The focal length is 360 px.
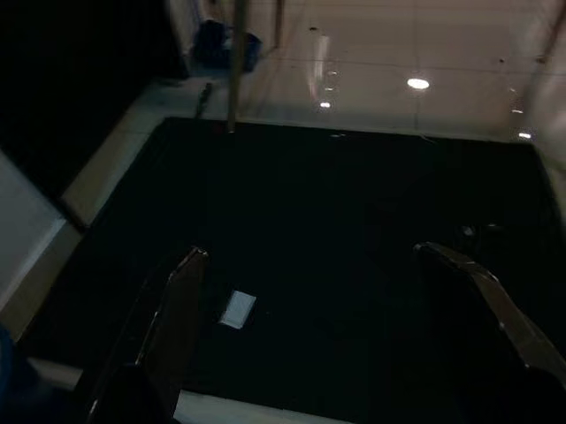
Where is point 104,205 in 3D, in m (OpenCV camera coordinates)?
(-0.557, -0.015, 1.103)

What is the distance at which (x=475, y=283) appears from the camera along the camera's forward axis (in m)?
0.08

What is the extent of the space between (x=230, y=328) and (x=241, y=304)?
6.2 centimetres

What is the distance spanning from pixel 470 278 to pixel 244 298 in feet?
2.75

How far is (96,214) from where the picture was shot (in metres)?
1.08

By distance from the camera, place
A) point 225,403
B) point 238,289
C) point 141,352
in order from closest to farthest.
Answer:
point 141,352 < point 225,403 < point 238,289

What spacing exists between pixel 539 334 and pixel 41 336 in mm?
1063

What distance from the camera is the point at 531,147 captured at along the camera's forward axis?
111.3cm

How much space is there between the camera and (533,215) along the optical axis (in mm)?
954

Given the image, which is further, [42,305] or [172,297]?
[42,305]

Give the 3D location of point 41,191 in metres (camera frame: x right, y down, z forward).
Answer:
(-0.616, -0.048, 0.902)

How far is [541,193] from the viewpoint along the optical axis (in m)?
1.00

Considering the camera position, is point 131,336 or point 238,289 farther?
point 238,289

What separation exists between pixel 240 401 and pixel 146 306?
2.596 feet

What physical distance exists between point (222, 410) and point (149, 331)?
80.7cm

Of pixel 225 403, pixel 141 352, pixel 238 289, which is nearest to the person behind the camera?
pixel 141 352

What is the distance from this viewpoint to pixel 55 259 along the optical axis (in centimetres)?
95.7

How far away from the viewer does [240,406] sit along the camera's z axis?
766mm

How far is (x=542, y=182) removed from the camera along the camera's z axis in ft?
3.36

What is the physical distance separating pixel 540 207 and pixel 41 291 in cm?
132.8

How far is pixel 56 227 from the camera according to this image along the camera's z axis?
958 mm

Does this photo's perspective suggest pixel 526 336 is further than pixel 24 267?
No

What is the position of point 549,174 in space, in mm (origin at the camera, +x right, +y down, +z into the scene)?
(749, -103, 1039)
